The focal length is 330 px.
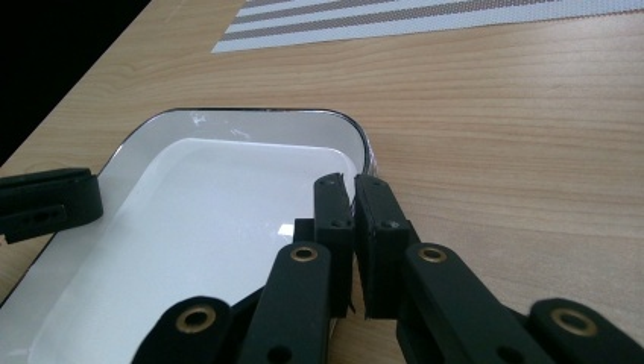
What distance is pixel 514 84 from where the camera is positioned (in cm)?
15.4

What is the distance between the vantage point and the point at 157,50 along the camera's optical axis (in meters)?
0.32

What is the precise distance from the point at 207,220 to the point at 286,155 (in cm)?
5.2

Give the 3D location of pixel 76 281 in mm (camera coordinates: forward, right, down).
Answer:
(174, -130, 53)

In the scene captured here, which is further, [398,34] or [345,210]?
[398,34]

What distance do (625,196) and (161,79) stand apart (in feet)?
1.02

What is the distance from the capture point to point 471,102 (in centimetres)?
15.7

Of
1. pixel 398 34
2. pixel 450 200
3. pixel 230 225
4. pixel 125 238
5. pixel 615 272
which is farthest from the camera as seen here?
pixel 398 34

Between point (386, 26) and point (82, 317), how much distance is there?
0.24 metres

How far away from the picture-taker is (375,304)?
7.5 cm

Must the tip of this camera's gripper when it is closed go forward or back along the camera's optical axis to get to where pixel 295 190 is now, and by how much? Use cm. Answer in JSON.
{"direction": "forward", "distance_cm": 4.4}

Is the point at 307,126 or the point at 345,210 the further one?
the point at 307,126

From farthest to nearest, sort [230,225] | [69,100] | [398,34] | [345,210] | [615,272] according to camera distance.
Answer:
[69,100] > [398,34] > [230,225] > [615,272] > [345,210]

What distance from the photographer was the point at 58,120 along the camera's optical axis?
1.035ft

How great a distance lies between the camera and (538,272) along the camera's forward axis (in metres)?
0.11

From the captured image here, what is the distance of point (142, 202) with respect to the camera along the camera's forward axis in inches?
7.53

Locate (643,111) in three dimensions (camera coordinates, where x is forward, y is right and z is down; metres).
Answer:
(0.126, 0.124, -0.027)

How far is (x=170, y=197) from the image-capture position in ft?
0.61

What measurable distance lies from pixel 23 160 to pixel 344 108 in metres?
0.30

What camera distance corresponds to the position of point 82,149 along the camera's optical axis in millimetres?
268

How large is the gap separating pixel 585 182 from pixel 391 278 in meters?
0.10

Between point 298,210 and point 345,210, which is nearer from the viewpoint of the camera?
point 345,210

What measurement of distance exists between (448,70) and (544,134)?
0.194 ft

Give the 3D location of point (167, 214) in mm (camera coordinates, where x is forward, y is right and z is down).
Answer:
(181, -84, 18)

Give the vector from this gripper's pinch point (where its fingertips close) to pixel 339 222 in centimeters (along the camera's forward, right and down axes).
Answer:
(-3.5, -0.5, 0.3)

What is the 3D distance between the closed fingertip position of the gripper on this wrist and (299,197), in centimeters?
4.4

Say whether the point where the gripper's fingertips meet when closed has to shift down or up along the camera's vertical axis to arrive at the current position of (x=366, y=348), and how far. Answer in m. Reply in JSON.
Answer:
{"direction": "down", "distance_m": 0.052}
